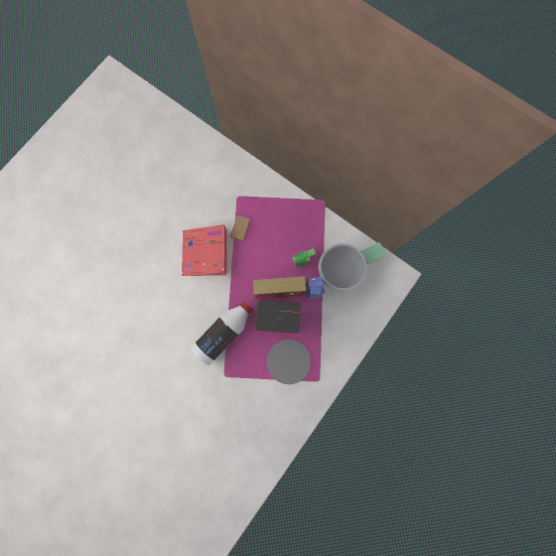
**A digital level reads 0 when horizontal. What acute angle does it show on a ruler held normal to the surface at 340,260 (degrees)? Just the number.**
90

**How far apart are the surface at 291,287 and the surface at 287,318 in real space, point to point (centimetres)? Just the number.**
8

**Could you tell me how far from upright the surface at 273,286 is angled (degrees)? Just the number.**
90

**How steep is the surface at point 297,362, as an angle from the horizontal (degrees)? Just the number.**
0

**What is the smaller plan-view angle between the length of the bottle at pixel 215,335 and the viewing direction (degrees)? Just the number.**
43

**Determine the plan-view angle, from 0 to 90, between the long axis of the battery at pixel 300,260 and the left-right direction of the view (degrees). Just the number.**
23

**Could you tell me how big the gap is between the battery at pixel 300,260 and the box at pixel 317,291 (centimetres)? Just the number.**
4

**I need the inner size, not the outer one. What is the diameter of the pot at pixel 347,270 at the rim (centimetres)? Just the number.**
9

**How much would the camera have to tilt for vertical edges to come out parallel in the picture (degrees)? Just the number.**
81

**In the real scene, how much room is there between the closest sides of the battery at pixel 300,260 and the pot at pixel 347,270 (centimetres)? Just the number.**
1

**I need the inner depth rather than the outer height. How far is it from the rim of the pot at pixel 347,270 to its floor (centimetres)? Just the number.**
4

